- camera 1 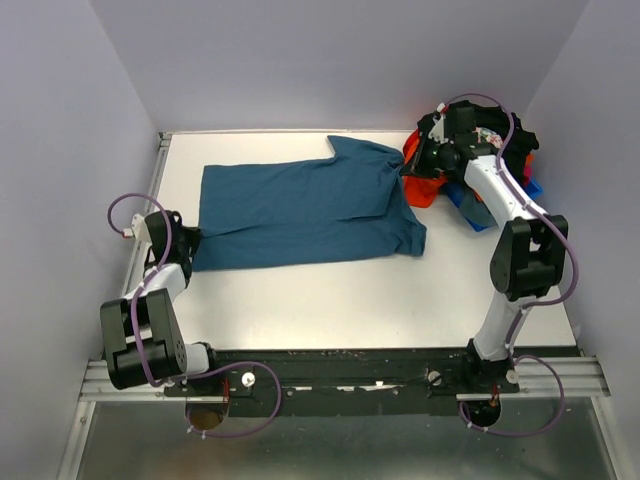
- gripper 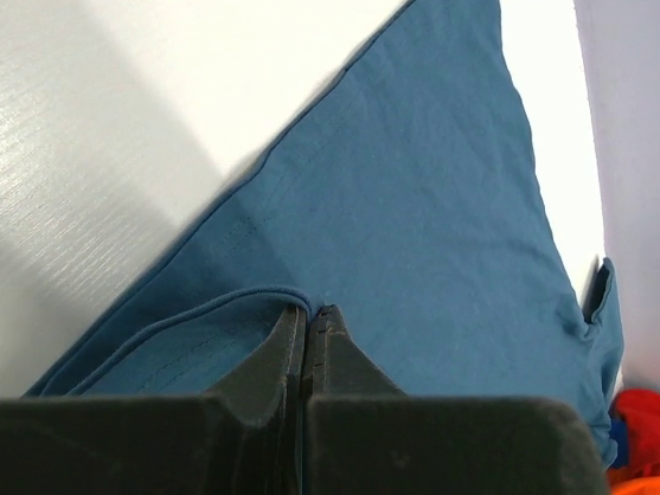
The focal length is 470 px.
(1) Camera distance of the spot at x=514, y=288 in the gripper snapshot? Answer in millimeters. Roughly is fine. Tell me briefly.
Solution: 397 mm, roughly.
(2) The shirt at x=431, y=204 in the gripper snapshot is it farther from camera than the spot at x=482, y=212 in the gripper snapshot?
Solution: no
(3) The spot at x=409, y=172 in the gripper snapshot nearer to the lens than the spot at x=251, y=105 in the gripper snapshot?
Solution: no
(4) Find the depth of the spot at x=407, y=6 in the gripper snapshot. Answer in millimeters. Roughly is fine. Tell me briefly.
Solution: 260 mm, roughly.
